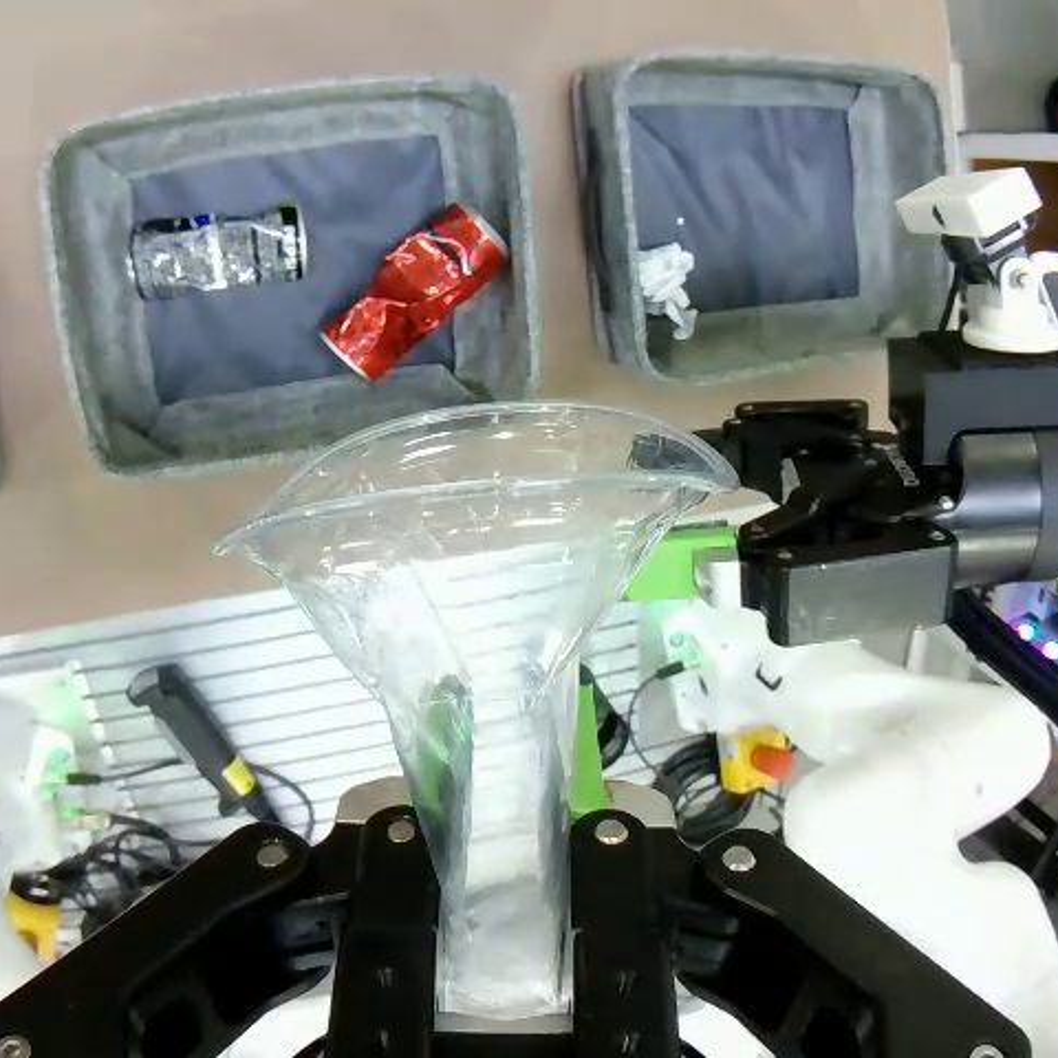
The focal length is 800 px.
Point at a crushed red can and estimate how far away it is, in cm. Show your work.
Pixel: (439, 265)
Edges: (340, 355), (488, 224)
Size in the image = sqrt((488 - 340)^2 + (355 - 224)^2) = 198 px
True size ≈ 12.4 cm
Distance from the camera = focal length * true size / size in the image = 800 * 12.4 / 198 = 50.1 cm
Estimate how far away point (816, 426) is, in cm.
30.3
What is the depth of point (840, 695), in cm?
63.7
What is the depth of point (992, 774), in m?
0.507
